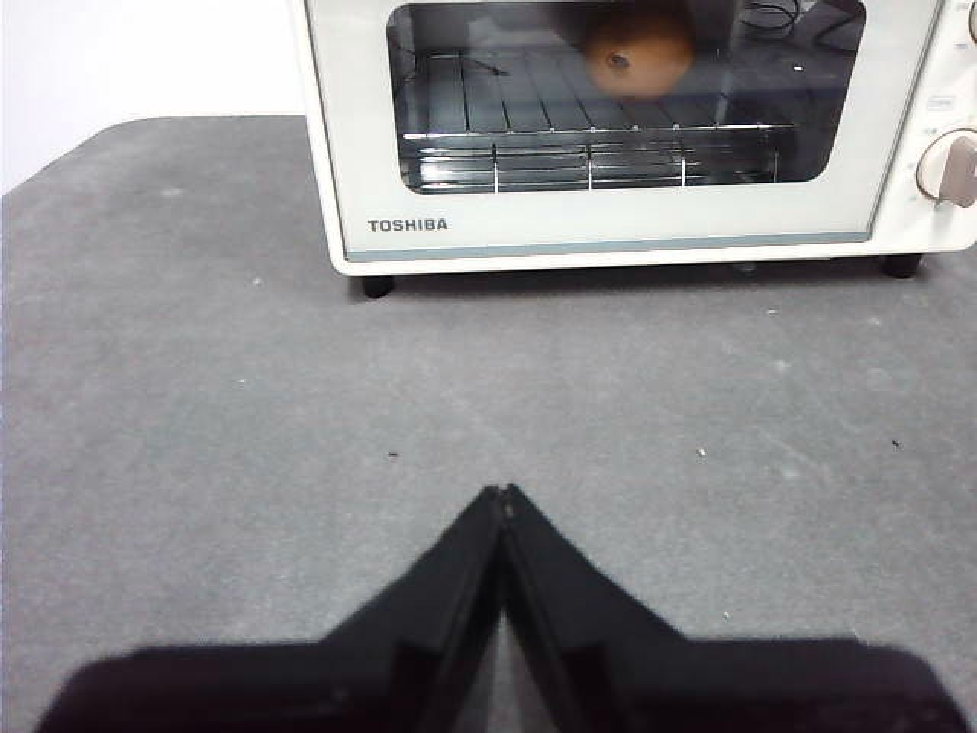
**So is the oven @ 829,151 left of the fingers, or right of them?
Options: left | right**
right

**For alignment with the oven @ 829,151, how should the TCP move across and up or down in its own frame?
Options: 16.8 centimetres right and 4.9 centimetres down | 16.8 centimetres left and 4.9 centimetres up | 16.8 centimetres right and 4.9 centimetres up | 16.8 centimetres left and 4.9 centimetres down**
16.8 centimetres right and 4.9 centimetres up

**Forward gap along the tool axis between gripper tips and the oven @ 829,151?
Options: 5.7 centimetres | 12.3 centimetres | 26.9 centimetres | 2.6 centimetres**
26.9 centimetres

